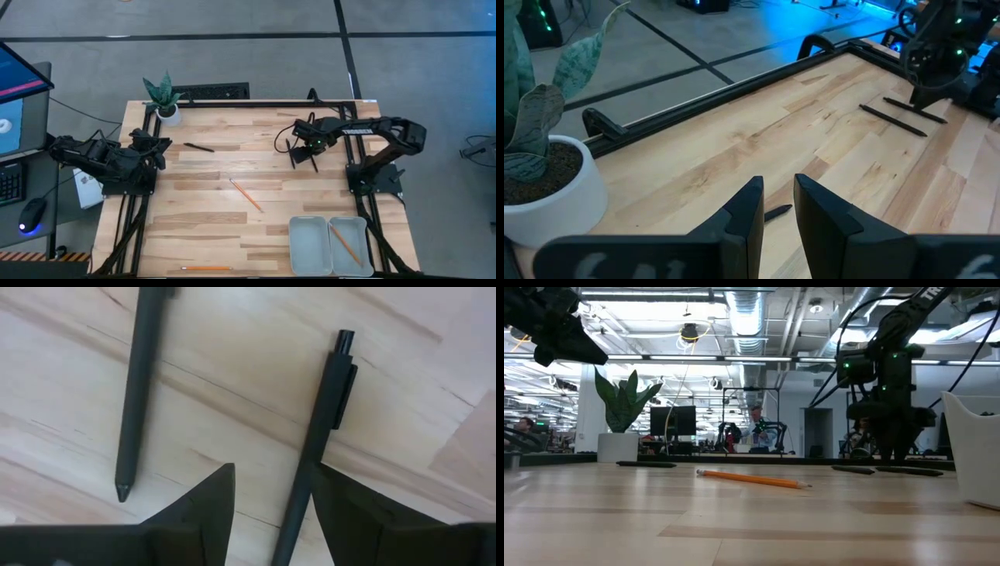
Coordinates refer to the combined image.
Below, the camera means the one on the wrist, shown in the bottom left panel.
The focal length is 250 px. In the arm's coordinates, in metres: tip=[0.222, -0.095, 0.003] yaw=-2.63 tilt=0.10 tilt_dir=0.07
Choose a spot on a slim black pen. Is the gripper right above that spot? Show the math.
Slim black pen: pixel (314, 454)
Going straight down, the gripper lands at: (273, 454)
Gap right in the image ≈ 0.019 m
Gap up in the image ≈ 0.002 m
Image right, in the arm's axes = (cos(yaw), sin(yaw)) = (cos(-2.63), sin(-2.63)) = (-0.872, -0.490)
Image up, in the arm's axes = (-sin(yaw), cos(yaw)) = (0.490, -0.872)
Move = gap right × image right + gap up × image up = 0.019 × (-0.872, -0.490) + 0.002 × (0.490, -0.872) = (-0.016, -0.011) m
Goal = tip + move = (0.222, -0.095) + (-0.016, -0.011) = (0.206, -0.106) m
Length of the move = √((-0.016)² + (-0.011)²) = 0.019 m
Lined up (within 0.02 m)? 0.019 < 0.02, so yes
